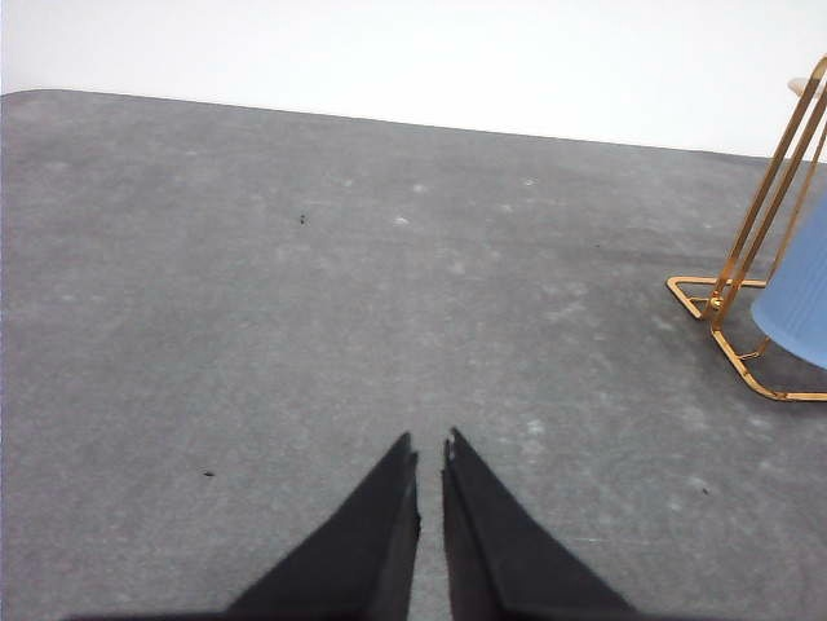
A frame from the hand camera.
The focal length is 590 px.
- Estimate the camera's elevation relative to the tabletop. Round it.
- ~0.20 metres
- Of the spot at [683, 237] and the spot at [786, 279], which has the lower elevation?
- the spot at [683, 237]
